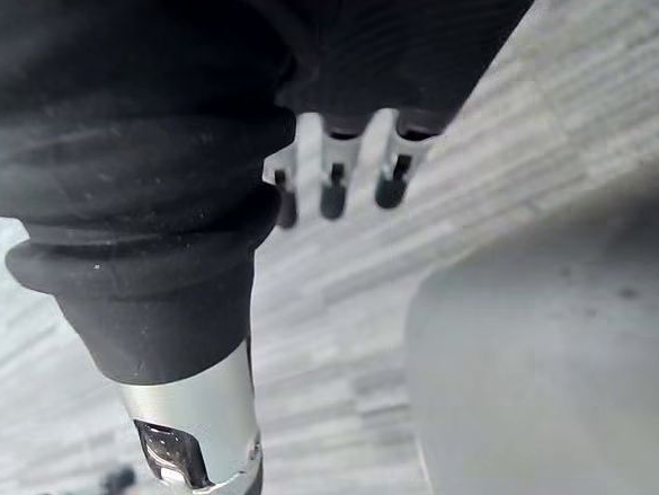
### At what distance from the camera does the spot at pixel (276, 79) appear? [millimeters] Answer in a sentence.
The depth is 71 millimetres.

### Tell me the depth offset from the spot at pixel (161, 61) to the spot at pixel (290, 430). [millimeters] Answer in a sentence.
The spot at pixel (290, 430) is farther by 584 millimetres.

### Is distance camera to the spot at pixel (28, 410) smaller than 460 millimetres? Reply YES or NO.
NO

